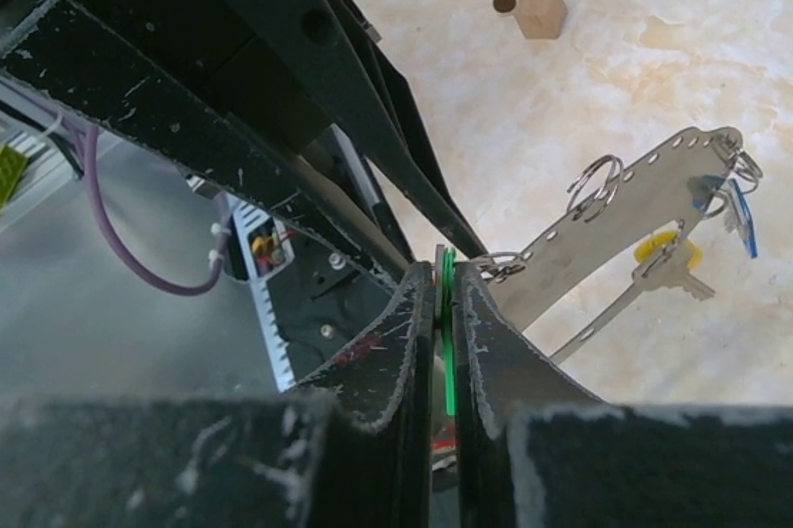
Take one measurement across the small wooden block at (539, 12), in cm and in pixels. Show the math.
Real size: about 4.3 cm
Opposite edges: (514, 12), (567, 12)
Size in the image = 567 - 514 = 53 px
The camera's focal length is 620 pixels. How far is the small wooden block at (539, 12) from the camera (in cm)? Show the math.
Depth = focal length * real size / size in the image = 620 * 4.3 / 53 = 50.3 cm
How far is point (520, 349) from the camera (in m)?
0.09
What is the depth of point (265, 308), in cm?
48.7
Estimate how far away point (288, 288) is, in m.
0.48
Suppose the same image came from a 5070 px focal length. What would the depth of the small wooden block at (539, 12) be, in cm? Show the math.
Depth = focal length * real size / size in the image = 5070 * 4.3 / 53 = 411.3 cm
